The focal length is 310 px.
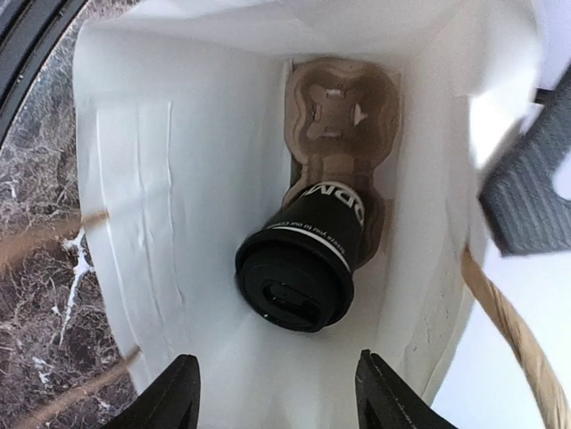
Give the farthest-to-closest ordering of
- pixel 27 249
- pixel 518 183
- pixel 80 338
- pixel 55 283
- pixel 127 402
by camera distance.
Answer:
pixel 127 402 > pixel 80 338 > pixel 55 283 > pixel 27 249 > pixel 518 183

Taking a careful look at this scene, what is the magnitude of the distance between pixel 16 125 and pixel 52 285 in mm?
148

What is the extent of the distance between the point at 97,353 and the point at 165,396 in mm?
288

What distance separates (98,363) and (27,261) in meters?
0.146

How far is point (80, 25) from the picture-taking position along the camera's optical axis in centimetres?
17.6

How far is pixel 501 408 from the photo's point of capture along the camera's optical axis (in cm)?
39.2

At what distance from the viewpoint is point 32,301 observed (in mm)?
221

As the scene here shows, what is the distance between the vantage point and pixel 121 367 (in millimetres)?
298

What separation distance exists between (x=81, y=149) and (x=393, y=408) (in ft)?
0.854

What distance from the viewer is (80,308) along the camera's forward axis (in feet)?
0.829

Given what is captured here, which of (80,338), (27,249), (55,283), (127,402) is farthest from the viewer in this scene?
(127,402)

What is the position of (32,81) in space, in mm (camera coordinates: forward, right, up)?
(171, -193, 105)

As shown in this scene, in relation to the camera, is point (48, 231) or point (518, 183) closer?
point (518, 183)

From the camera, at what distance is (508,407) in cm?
38.5

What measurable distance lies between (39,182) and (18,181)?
0.79 inches

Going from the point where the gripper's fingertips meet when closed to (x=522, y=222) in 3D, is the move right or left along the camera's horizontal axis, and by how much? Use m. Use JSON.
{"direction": "right", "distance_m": 0.045}

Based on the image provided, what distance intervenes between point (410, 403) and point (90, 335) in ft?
1.046

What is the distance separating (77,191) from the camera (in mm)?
222

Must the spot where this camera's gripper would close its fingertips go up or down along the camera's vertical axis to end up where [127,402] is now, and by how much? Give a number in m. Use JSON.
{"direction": "down", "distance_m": 0.194}

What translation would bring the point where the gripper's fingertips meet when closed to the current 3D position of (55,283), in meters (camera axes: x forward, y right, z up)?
(0.138, -0.209, -0.013)

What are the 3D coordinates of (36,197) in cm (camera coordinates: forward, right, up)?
(20.2, -20.3, 1.4)

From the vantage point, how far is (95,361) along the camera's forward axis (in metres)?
0.276

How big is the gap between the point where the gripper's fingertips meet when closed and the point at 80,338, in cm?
27.8

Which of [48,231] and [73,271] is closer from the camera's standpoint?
[48,231]

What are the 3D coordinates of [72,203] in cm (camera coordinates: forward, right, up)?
(22.3, -17.6, 1.0)

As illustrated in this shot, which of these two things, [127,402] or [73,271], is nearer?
[73,271]

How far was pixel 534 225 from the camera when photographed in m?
0.043
